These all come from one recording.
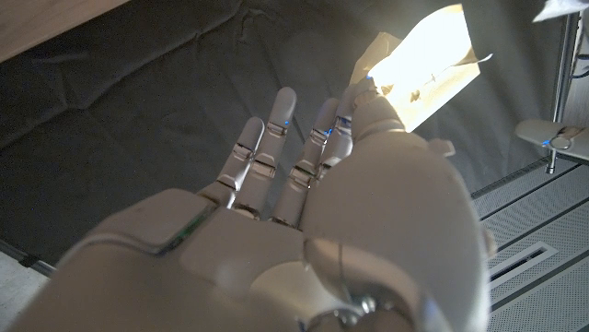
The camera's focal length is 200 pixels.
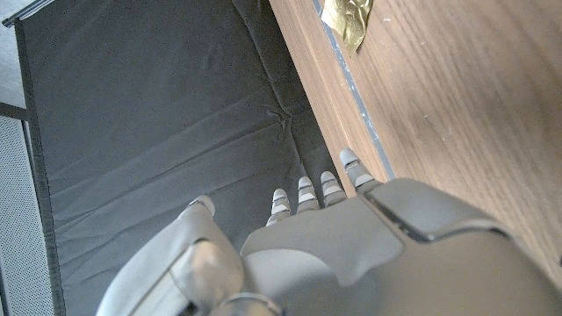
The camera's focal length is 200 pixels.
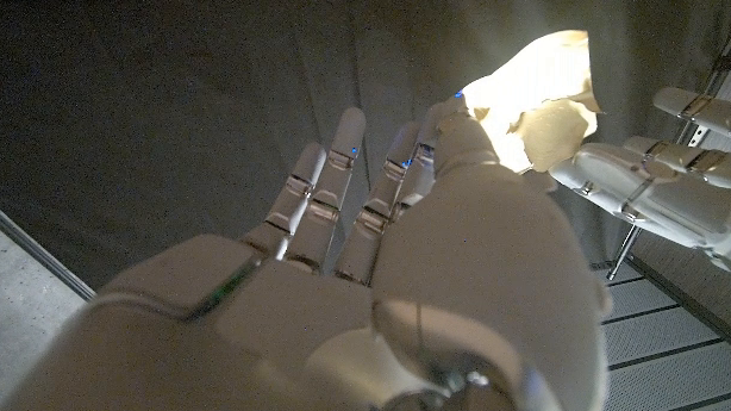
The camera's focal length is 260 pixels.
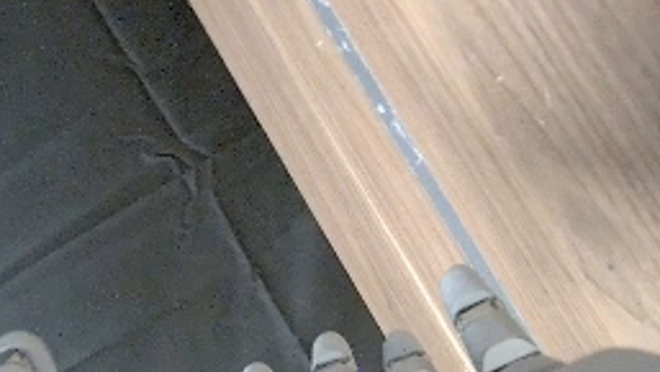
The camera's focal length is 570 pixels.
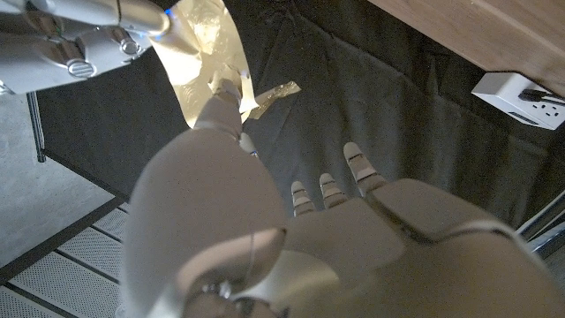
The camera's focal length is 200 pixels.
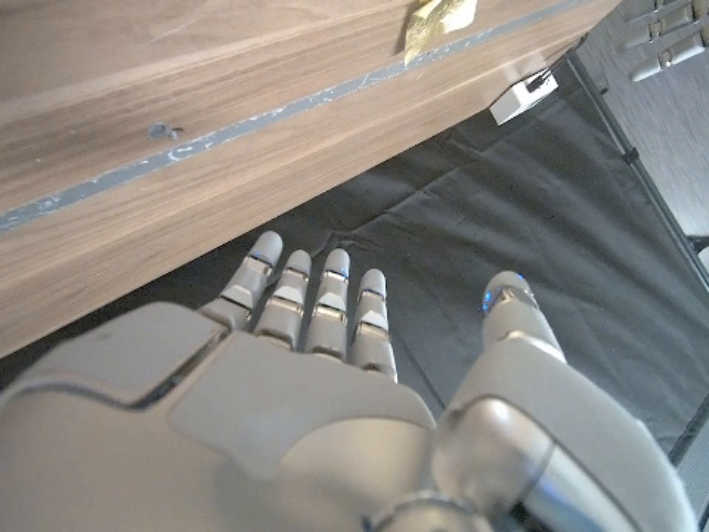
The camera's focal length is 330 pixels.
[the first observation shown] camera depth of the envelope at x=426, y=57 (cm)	12
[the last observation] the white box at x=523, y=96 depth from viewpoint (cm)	69
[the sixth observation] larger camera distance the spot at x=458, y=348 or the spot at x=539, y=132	spot at x=539, y=132
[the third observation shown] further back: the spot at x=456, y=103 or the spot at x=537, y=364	spot at x=456, y=103
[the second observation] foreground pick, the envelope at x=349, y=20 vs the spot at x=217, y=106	envelope at x=349, y=20
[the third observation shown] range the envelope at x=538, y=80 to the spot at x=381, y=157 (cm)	46
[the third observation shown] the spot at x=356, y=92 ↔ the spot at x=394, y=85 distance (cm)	8
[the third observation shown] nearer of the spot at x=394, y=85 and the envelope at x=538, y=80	envelope at x=538, y=80
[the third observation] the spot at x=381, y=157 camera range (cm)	58
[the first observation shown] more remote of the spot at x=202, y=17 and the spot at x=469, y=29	spot at x=469, y=29
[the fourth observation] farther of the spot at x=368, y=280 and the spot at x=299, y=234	spot at x=299, y=234
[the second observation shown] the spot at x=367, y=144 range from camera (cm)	29
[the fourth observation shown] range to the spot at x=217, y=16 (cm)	55
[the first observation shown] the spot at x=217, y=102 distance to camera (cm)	47
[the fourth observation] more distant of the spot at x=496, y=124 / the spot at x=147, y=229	spot at x=147, y=229
